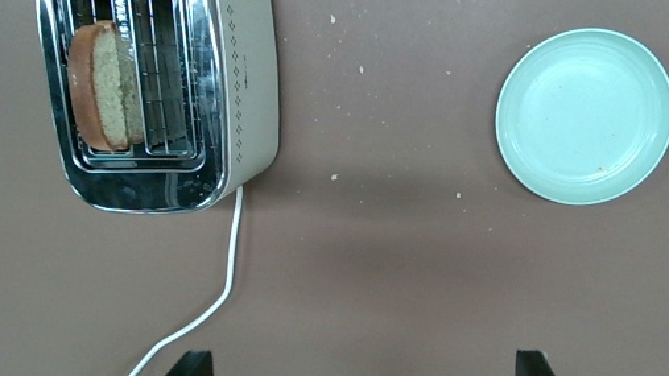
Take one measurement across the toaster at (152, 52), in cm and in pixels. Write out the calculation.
Actual size ≈ 21.5 cm
Opposite edges: (45, 63), (274, 40)
Size in pixels = √((274 − 45)² + (63 − 40)²) = 230 px
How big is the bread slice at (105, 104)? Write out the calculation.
Actual size ≈ 10.1 cm
Opposite edges: (94, 23), (112, 150)
Size in pixels = √((112 − 94)² + (150 − 23)²) = 128 px
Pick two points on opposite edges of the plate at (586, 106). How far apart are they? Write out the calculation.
Actual size ≈ 19.8 cm
Opposite edges: (585, 29), (585, 203)
Size in pixels = 203 − 29 = 174 px
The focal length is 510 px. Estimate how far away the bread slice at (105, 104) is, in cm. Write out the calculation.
Depth = focal length × actual size / size in pixels = 510 × 10.1 / 128 = 40.2 cm
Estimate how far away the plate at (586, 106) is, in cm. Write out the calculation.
Depth = focal length × actual size / size in pixels = 510 × 19.8 / 174 = 58.0 cm
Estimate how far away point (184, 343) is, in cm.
68.4
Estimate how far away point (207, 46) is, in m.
0.418
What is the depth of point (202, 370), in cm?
14.1
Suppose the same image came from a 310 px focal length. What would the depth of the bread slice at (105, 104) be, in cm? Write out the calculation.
Depth = focal length × actual size / size in pixels = 310 × 10.1 / 128 = 24.5 cm
